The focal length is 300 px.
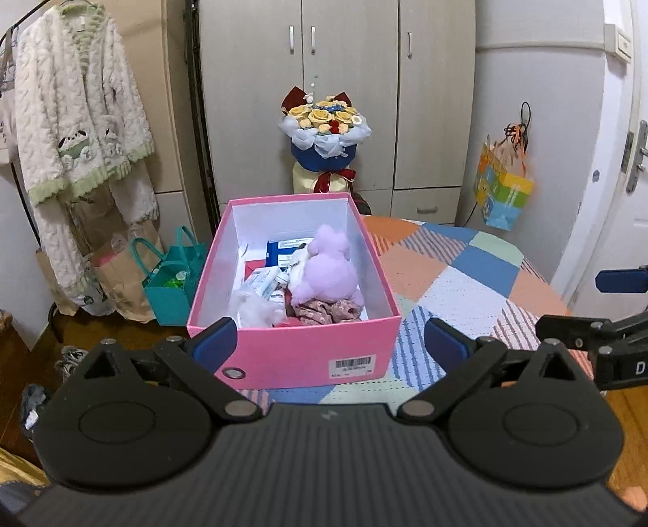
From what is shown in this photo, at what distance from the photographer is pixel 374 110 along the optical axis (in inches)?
40.63

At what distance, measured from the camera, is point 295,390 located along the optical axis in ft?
1.060

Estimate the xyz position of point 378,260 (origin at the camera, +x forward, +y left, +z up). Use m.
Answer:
(0.353, -0.060, -0.012)

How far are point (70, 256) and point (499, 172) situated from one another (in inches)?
54.66

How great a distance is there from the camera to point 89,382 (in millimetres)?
54

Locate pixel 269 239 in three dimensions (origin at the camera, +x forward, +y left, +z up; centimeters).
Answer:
(53.8, 10.3, 1.8)

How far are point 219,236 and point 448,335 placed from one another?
0.362 m

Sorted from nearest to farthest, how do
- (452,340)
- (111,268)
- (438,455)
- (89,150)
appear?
(438,455)
(452,340)
(89,150)
(111,268)

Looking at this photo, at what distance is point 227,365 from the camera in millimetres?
290

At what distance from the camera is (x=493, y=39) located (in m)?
0.841

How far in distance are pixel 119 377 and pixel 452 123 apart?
131.3 centimetres

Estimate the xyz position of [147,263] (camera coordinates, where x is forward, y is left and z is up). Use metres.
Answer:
(1.035, 0.701, -0.054)

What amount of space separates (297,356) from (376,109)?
998 mm

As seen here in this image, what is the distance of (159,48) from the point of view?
0.826 metres

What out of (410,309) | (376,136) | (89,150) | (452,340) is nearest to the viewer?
(452,340)

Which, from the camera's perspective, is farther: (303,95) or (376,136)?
(376,136)

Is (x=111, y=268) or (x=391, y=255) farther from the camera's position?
(x=111, y=268)

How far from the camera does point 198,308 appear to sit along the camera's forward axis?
0.967ft

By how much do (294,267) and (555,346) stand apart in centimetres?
36.1

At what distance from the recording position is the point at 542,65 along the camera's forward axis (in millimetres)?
630

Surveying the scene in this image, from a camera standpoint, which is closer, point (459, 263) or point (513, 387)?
point (513, 387)

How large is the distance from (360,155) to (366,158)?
0.026m

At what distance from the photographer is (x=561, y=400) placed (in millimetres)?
50
